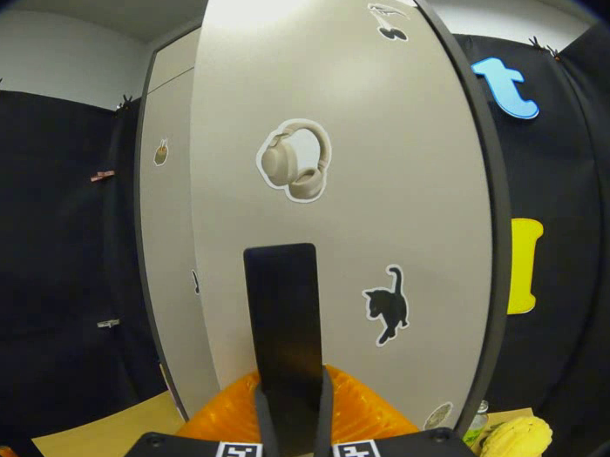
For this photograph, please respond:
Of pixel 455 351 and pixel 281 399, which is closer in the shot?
pixel 281 399

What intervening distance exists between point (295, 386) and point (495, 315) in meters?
0.15

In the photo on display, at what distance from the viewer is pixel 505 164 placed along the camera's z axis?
56.4 centimetres

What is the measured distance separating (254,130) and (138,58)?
1.36m

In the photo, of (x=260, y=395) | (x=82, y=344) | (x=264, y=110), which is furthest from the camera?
(x=82, y=344)

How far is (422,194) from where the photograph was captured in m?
0.14

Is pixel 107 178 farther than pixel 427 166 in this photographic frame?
Yes

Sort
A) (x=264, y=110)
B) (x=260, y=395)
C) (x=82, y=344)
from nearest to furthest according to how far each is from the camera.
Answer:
1. (x=260, y=395)
2. (x=264, y=110)
3. (x=82, y=344)

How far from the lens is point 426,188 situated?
146 millimetres

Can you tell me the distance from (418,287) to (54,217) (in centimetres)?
126.1

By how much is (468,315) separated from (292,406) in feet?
0.41

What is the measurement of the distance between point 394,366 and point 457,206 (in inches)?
4.60

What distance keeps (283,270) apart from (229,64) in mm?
127

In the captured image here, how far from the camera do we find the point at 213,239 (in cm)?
13.0

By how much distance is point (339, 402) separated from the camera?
0.300 ft

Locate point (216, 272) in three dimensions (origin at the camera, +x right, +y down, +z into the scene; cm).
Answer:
(-4.3, 2.4, 12.9)

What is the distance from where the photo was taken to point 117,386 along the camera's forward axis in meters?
0.81

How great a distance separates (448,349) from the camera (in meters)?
0.15

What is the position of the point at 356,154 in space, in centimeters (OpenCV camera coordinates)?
(2.7, -4.4, 14.0)

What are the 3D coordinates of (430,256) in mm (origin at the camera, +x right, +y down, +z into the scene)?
(72, 17, 148)

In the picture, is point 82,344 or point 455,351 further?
point 82,344

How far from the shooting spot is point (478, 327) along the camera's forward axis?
0.506 feet

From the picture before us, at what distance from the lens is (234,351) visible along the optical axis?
0.13 meters
